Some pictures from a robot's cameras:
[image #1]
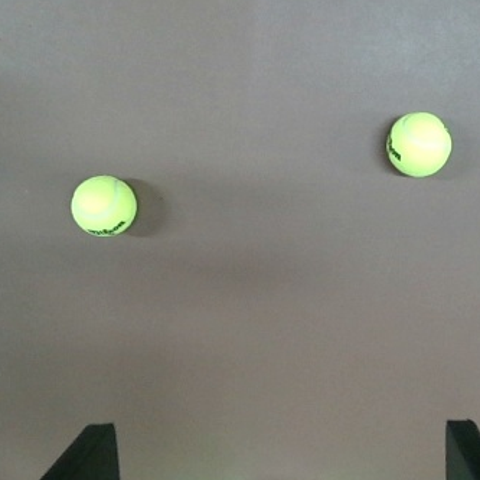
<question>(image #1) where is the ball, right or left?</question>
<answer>right</answer>
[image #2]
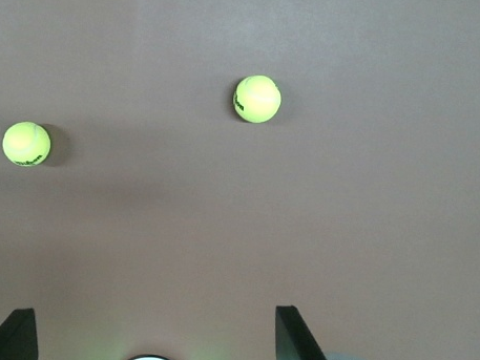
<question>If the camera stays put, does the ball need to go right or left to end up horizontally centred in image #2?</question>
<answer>right</answer>
